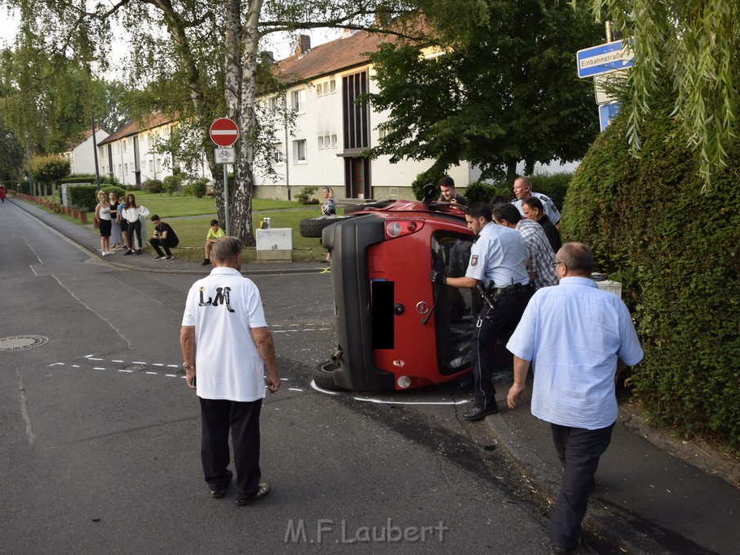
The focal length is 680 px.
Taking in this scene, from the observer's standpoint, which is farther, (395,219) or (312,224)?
(312,224)

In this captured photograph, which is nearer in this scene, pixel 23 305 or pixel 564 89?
pixel 23 305

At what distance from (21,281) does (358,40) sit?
102ft

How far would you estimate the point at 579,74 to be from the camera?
7304 mm

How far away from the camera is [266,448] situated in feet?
17.5

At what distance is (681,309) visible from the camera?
15.0 feet

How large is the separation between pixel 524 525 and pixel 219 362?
6.87ft

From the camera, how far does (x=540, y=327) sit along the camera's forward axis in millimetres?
3774

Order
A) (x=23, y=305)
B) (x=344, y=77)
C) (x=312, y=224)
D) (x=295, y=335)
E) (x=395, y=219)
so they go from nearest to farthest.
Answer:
(x=395, y=219) < (x=312, y=224) < (x=295, y=335) < (x=23, y=305) < (x=344, y=77)

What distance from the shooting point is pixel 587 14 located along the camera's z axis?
17.7 metres

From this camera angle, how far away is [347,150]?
40.6m

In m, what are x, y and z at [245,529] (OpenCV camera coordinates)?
(-0.74, 1.50, 4.08)

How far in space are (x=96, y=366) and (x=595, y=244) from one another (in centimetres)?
560

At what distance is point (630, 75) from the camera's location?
477 centimetres

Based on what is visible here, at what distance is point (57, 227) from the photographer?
101 ft

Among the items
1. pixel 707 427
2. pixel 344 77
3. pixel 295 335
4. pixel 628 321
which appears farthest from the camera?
pixel 344 77

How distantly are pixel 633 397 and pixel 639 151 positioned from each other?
2.07m

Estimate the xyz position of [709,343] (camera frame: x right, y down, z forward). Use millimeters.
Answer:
(2184, 423, 4409)

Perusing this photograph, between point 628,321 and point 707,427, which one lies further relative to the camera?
point 707,427

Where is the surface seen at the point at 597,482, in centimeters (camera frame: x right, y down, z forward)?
(152, 136, 456)

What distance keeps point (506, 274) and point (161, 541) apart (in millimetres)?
3268

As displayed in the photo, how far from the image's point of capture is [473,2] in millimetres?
16673

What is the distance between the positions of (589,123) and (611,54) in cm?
1420
